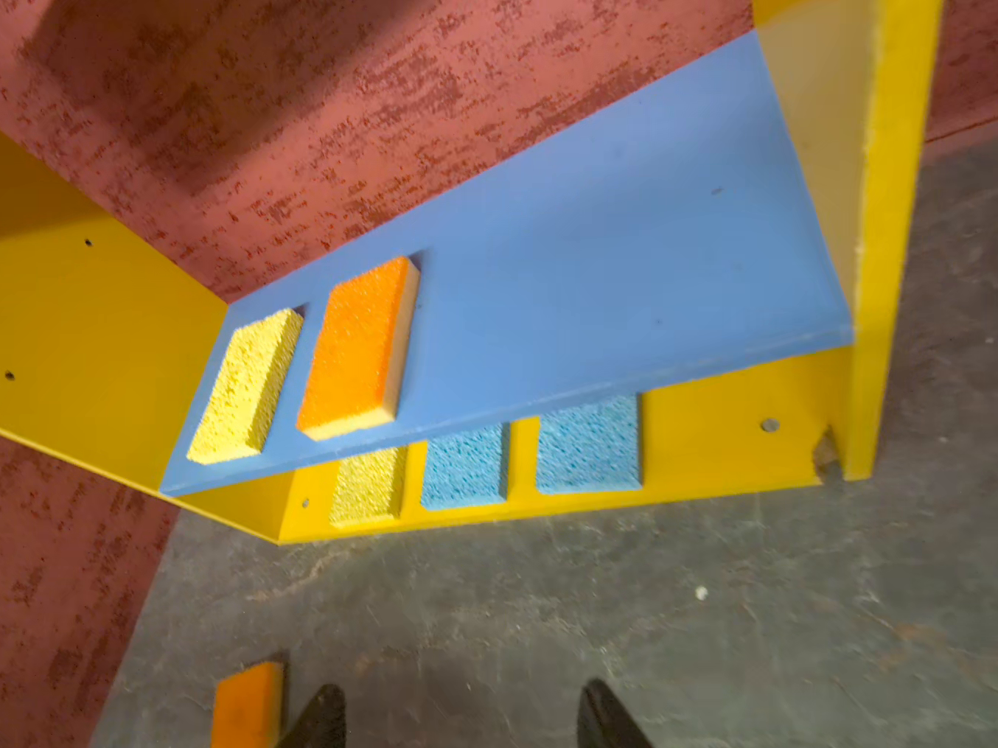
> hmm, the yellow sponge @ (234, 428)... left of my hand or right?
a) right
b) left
b
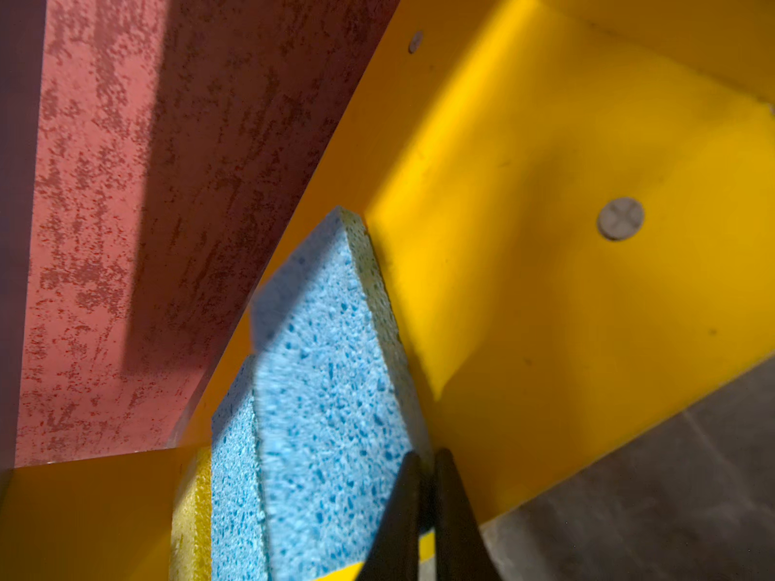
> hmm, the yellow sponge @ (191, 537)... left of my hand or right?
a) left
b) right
a
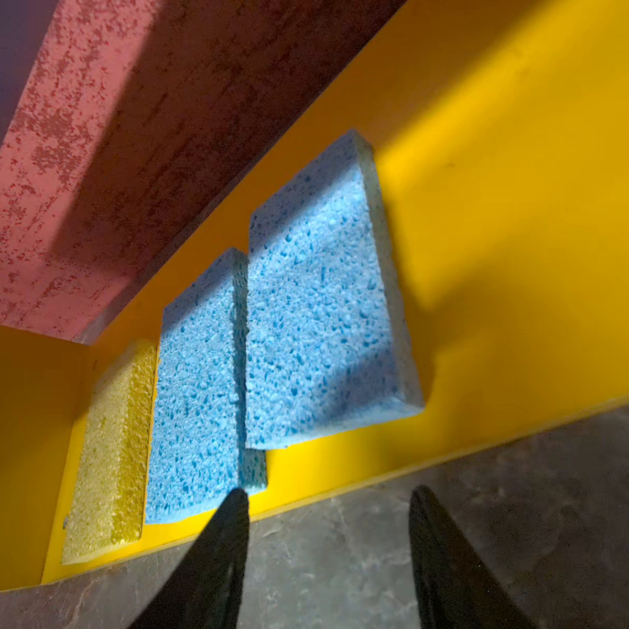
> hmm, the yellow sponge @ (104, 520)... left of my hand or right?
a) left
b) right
a
